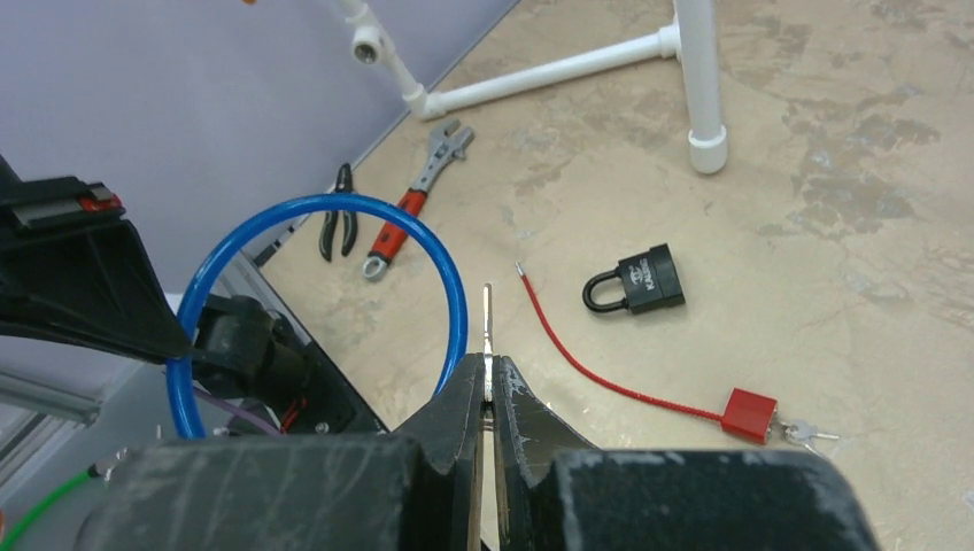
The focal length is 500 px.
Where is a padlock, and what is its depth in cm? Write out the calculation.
Position in the image: (643, 270)
Endpoints: (584, 300), (675, 273)
Apparent size = sqrt((675 - 584)^2 + (300 - 273)^2) = 95 px
Actual size: about 8.6 cm
Depth = focal length * actual size / apparent size = 500 * 8.6 / 95 = 45.3 cm
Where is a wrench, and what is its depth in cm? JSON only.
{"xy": [451, 140], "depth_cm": 66.9}
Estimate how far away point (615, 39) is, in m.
0.661
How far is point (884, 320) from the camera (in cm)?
37.7
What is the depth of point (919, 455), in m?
0.331
